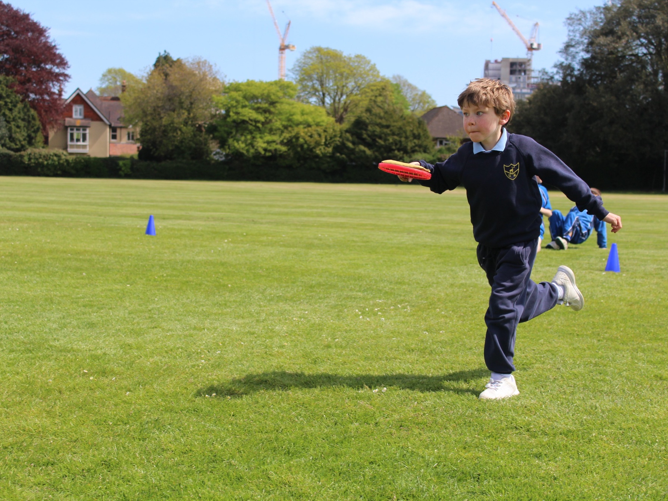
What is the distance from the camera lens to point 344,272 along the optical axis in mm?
10024

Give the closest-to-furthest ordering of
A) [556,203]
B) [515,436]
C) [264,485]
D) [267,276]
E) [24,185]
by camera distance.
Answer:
[264,485] → [515,436] → [267,276] → [556,203] → [24,185]

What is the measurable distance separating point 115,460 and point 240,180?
66.2 m

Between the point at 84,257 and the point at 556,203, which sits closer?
the point at 84,257

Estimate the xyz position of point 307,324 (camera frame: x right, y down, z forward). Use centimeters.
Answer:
(-27, 77, 666)

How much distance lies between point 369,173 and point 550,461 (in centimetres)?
6696

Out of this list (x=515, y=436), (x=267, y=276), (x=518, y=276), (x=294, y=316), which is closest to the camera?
(x=515, y=436)

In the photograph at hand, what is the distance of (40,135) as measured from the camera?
243ft

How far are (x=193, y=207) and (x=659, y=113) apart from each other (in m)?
42.6

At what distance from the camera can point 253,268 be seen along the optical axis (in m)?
10.2

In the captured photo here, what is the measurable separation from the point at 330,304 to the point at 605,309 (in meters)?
3.27

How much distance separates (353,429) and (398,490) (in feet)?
2.50

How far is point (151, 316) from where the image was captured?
6.90 metres

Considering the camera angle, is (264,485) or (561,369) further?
(561,369)

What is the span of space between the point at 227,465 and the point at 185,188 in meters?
40.6

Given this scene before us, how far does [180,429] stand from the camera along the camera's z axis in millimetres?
3886

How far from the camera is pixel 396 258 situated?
11.8 metres

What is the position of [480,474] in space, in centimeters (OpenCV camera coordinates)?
(77, 117, 336)

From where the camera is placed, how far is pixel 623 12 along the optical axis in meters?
53.8

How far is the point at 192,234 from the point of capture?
14741mm

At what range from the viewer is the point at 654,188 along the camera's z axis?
185 ft

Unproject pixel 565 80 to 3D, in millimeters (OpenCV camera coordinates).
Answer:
(20616, -15122, 57336)

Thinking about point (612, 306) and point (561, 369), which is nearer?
point (561, 369)
